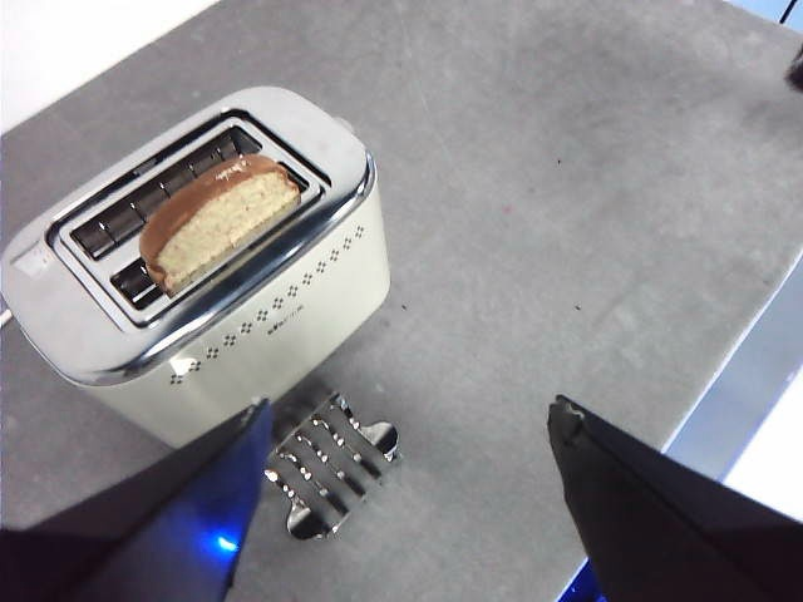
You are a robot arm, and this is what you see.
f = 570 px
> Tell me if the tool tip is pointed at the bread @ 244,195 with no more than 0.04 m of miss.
Nope
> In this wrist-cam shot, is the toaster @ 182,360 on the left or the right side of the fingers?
Left
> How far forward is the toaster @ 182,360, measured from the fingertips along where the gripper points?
Roughly 21.0 cm
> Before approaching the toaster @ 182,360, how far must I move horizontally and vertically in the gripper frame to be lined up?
Left: 14.4 cm and down: 8.9 cm
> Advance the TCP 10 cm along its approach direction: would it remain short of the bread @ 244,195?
Yep
